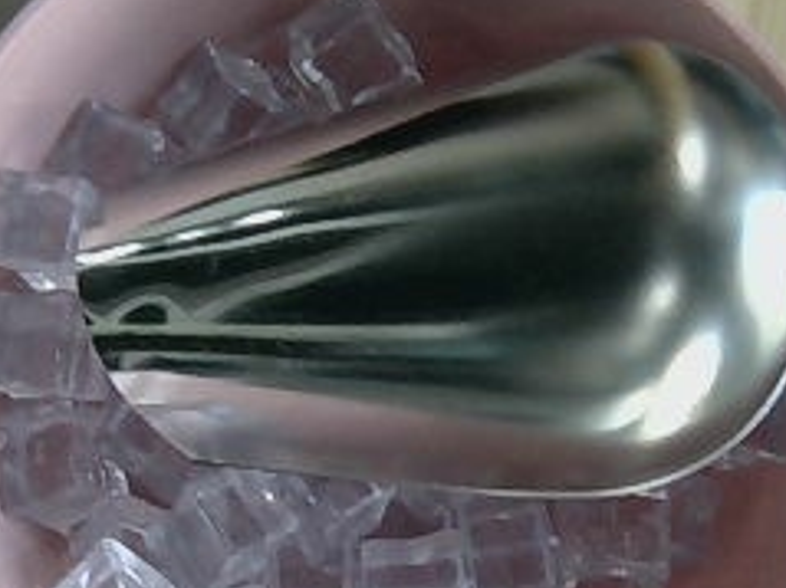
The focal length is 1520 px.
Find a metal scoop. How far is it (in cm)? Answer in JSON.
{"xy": [540, 284], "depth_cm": 28.7}
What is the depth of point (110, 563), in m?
0.312
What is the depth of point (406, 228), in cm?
29.3
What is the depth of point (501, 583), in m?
0.332
